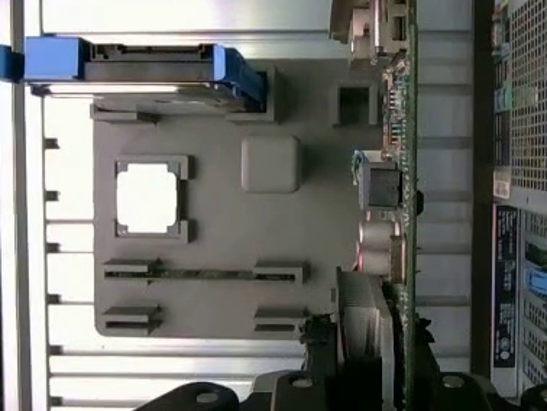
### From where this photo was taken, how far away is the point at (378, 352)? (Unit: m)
0.123m.

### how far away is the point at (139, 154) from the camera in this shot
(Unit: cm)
43.6cm.

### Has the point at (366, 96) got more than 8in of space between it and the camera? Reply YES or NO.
YES.

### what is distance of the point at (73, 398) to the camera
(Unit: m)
0.472m.

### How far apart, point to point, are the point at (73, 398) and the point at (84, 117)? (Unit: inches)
8.7in.

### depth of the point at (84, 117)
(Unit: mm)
450mm.

